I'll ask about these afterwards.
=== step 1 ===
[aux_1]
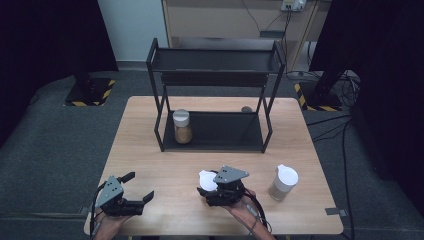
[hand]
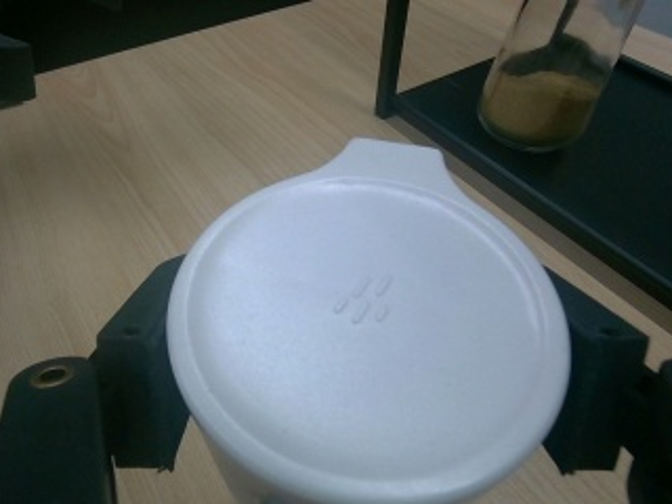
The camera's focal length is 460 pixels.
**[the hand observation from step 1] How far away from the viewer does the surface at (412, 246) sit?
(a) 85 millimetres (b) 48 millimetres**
(a) 85 millimetres

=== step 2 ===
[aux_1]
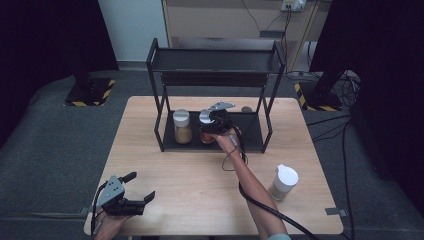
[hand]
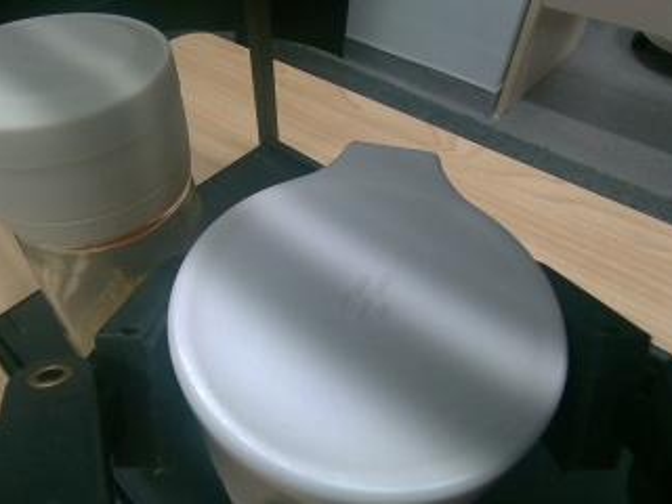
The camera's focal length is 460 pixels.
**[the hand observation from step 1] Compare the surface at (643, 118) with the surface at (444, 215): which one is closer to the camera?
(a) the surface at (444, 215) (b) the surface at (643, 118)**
(a) the surface at (444, 215)

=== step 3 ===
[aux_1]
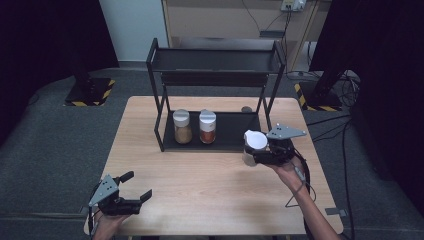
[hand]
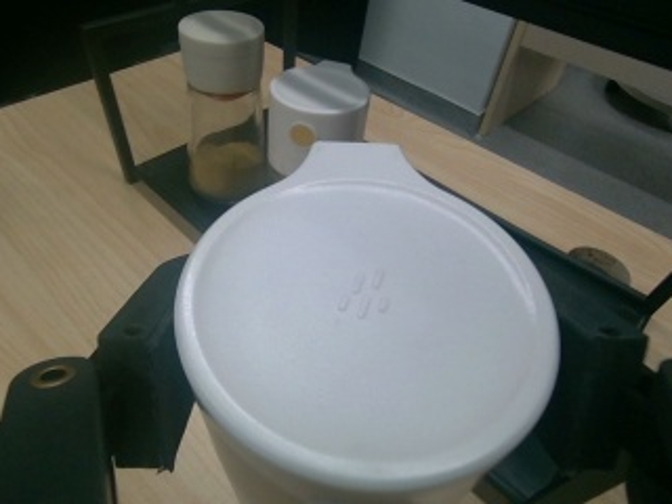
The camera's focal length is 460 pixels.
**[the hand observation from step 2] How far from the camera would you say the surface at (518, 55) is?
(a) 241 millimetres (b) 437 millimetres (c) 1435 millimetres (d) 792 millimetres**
(c) 1435 millimetres

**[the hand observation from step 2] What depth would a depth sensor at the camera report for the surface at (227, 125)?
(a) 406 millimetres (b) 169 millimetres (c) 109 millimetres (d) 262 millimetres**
(a) 406 millimetres

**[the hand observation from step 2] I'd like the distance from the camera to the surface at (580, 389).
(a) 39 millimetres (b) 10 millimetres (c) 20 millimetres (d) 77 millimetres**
(d) 77 millimetres

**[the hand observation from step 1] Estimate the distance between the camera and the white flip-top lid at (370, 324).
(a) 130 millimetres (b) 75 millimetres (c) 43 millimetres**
(b) 75 millimetres

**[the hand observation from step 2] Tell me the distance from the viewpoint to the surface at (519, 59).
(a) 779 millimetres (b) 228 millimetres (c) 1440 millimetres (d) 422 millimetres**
(c) 1440 millimetres

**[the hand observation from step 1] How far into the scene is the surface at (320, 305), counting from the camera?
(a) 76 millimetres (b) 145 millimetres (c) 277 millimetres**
(a) 76 millimetres

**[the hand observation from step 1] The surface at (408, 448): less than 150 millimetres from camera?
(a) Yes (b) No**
(a) Yes

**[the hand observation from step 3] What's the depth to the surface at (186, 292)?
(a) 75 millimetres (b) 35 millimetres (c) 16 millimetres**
(a) 75 millimetres

